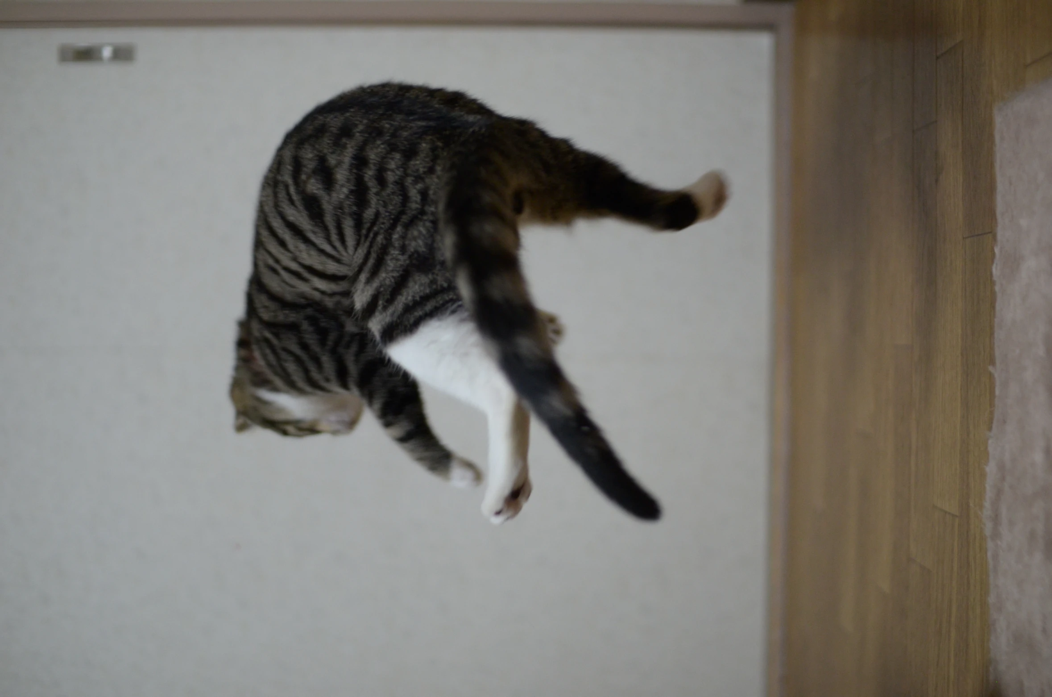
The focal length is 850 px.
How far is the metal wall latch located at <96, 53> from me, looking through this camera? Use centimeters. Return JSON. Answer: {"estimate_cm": 85.8}
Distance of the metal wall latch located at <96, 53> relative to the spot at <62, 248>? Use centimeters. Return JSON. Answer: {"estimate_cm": 20.3}
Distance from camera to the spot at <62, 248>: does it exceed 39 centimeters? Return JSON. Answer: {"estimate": true}
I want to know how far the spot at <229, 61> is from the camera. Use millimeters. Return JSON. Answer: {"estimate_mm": 869}
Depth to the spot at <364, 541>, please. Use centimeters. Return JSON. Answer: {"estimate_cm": 93.5}
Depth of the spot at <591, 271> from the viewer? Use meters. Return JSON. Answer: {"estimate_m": 0.916}
